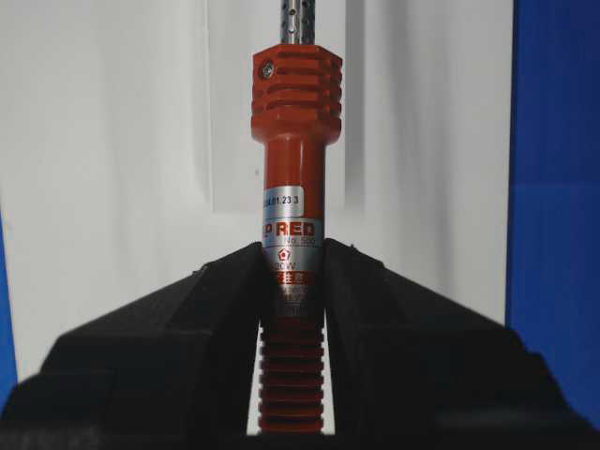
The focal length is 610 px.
Point (134,254) is at a depth of 25.9 centimetres.
Point (485,423) is at a depth of 6.9 centimetres.
Point (543,352) is at a depth of 31.8 centimetres.
Point (308,247) is at a depth of 15.4 centimetres.
Point (29,329) is at a depth of 25.4 centimetres.
Point (333,128) is at a depth of 15.6 centimetres.
